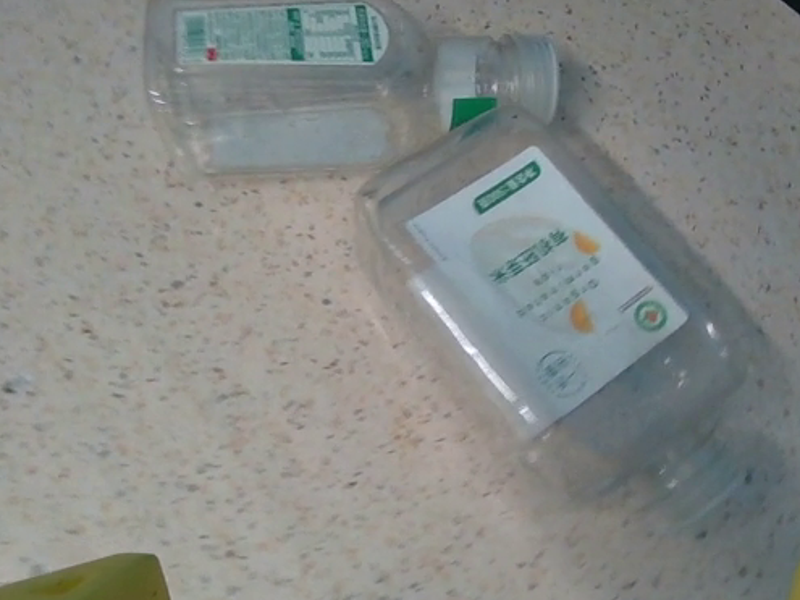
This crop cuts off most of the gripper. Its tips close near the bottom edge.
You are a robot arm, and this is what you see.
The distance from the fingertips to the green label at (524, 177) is 17cm.
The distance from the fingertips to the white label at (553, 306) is 14cm.
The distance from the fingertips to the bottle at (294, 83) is 20cm.
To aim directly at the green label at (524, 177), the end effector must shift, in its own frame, up.
